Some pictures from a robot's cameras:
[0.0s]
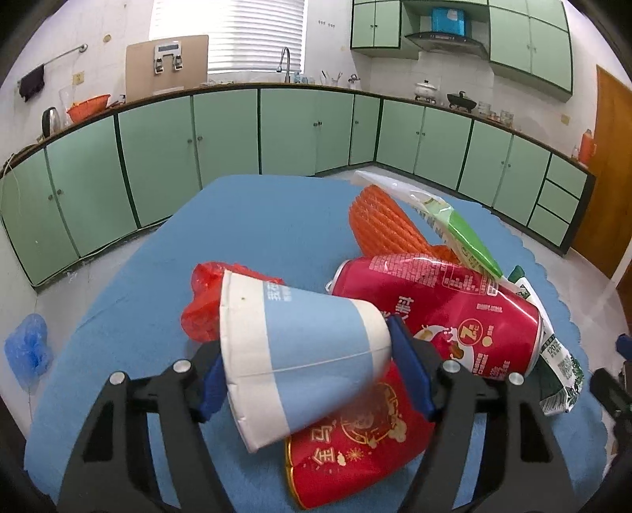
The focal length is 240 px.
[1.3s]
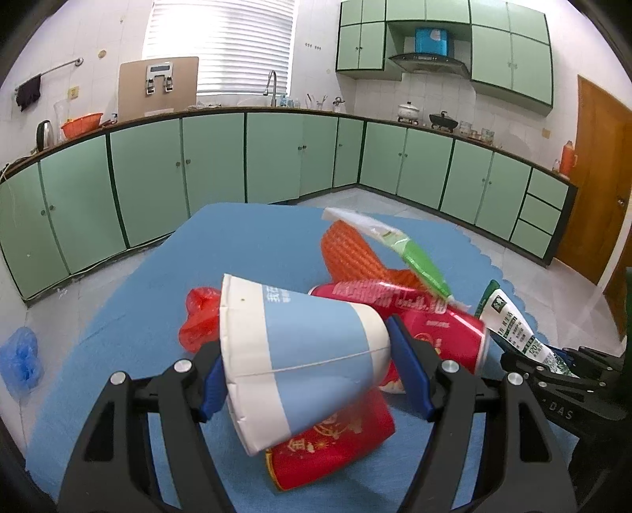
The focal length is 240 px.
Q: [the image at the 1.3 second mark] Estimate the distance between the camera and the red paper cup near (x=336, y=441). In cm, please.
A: 12 centimeters
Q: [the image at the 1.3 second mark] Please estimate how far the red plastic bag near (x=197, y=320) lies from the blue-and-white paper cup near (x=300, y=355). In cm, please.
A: 11 centimeters
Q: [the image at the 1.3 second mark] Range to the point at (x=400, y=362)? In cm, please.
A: 10 centimeters
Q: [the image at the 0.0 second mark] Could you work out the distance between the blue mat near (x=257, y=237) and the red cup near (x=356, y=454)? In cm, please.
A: 24 centimeters
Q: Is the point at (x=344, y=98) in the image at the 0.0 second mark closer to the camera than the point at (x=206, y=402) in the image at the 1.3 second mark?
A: no
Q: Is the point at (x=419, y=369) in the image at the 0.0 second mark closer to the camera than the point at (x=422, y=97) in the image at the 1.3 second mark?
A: yes
